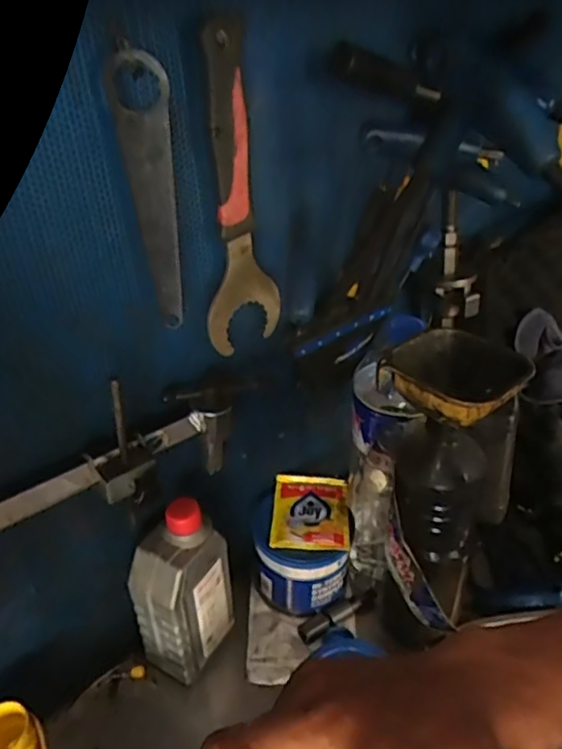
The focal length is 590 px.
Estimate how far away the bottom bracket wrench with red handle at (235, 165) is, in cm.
46.3
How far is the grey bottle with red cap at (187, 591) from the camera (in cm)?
54.3
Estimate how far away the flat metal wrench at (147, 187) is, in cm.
40.7
